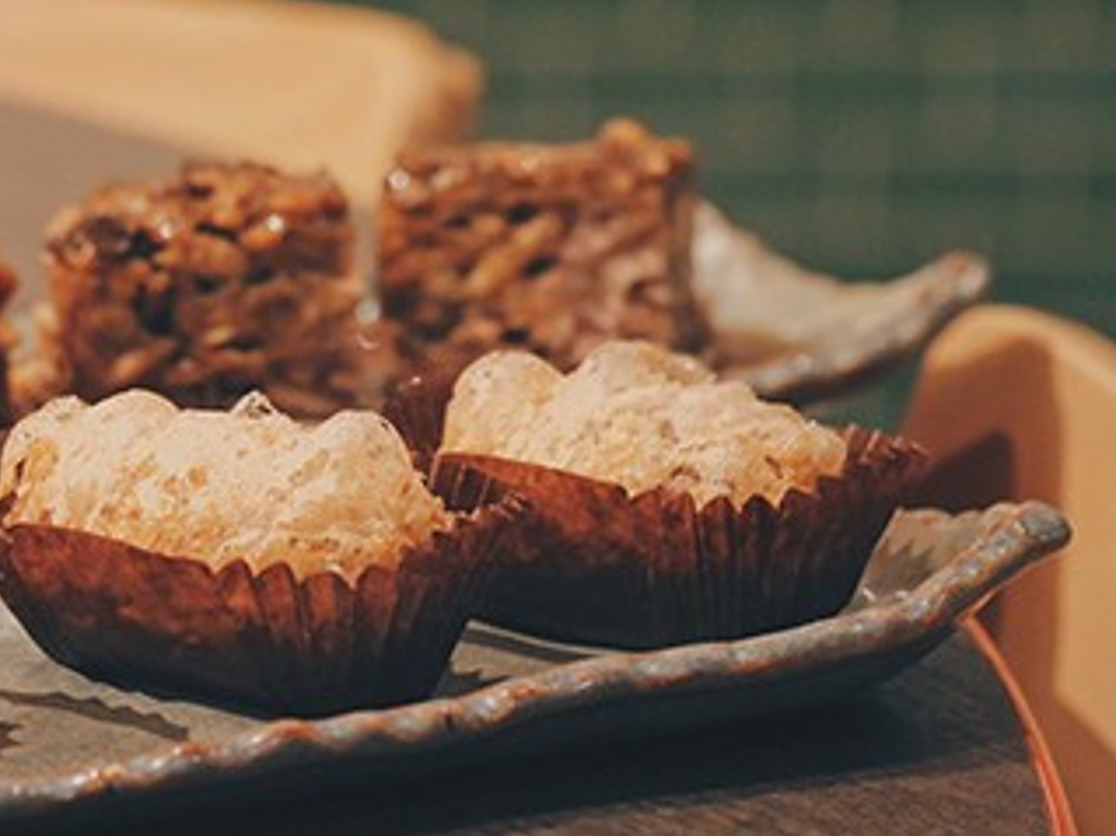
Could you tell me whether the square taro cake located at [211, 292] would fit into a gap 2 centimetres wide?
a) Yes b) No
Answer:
b)
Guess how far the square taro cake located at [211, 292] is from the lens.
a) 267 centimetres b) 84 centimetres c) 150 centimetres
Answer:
b)
